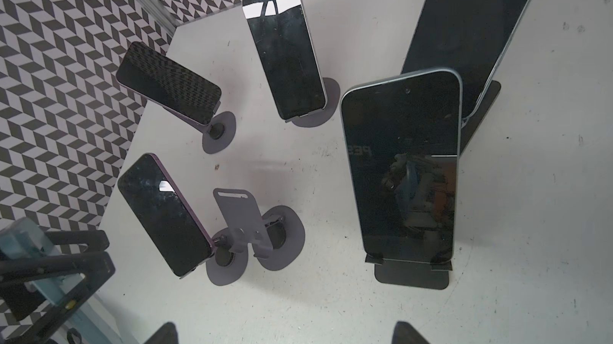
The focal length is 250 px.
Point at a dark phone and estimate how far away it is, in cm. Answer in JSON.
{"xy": [402, 122], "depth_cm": 16.6}
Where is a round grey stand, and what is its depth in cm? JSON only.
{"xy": [287, 252], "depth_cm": 34.1}
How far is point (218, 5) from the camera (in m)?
0.61
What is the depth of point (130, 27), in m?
0.68
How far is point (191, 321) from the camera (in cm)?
38.2
